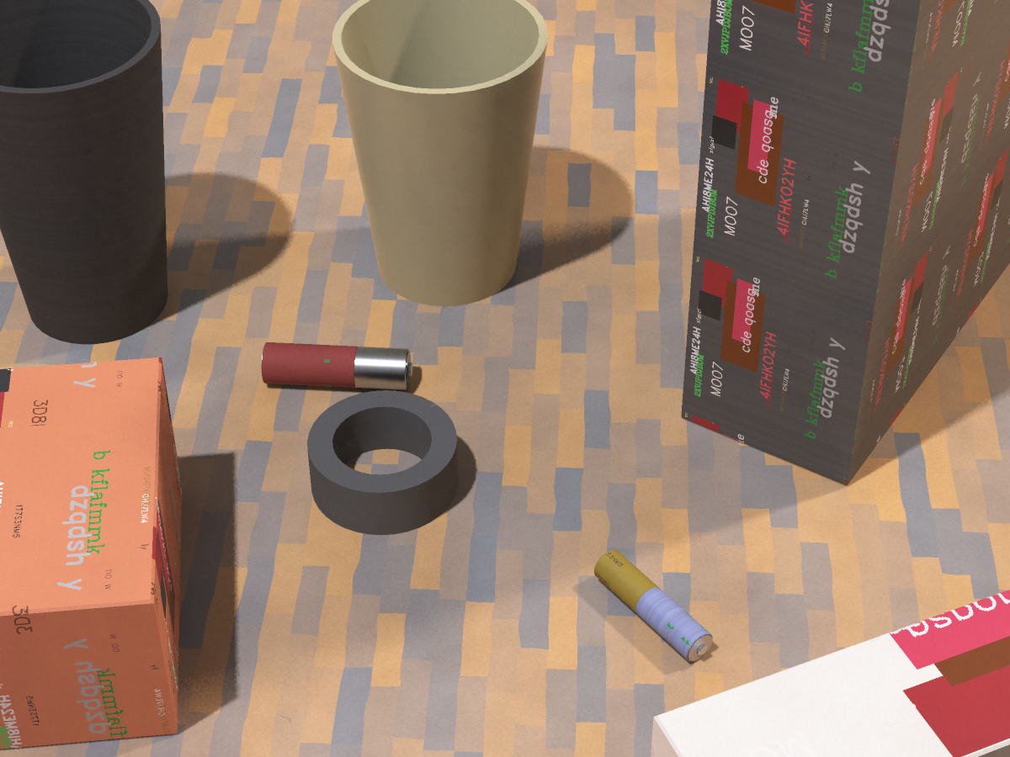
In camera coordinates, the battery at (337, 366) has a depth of 68.1 centimeters.
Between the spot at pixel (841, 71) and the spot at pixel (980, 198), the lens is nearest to the spot at pixel (841, 71).
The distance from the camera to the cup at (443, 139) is 66.5 centimeters.
